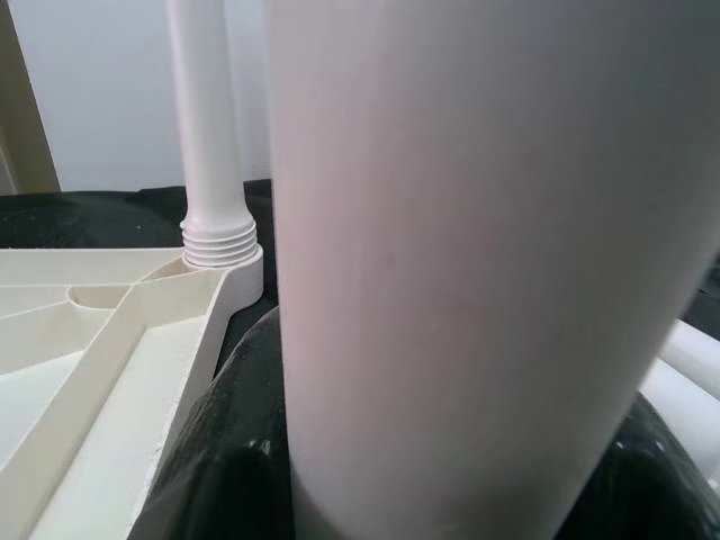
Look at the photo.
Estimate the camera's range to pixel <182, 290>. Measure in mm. I'd estimate 314 millimeters.
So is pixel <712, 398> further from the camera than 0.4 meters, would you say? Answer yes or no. No.
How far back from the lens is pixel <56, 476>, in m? Close to 0.201 meters.
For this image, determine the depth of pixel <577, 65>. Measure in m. Its depth is about 0.040 meters.
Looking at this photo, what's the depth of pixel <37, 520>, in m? Maybe 0.183 meters.
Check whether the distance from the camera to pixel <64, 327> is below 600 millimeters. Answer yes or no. Yes.
